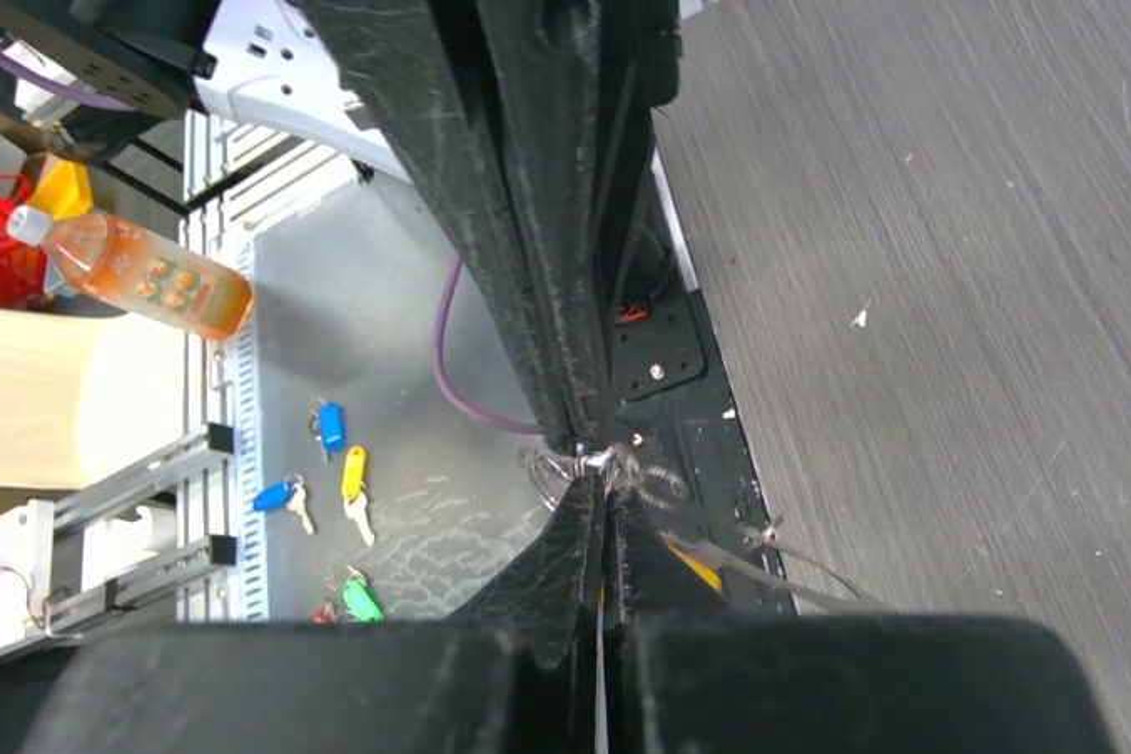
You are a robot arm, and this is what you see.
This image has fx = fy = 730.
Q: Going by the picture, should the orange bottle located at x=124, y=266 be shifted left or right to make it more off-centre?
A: left
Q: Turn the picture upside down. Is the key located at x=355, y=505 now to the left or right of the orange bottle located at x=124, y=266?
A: left
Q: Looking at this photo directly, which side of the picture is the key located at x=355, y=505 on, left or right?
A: left
